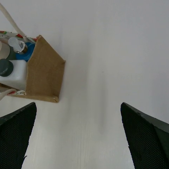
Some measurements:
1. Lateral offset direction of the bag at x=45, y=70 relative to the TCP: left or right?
left
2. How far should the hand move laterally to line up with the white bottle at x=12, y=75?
left 135 millimeters
